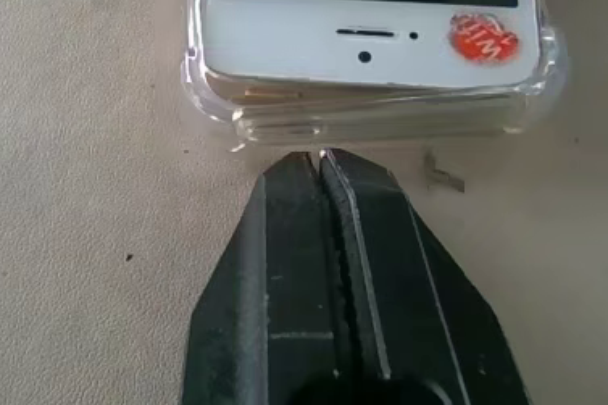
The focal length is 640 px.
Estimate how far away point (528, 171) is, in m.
0.106
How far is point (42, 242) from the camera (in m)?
0.104
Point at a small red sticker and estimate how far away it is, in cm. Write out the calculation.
Position in the image: (484, 37)
Opposite edges: (450, 40), (518, 40)
Size in pixels = 518 − 450 = 68 px
Actual size ≈ 1.1 cm
Depth = focal length × actual size ÷ size in pixels = 640 × 1.1 ÷ 68 = 10.4 cm
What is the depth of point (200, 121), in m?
0.113
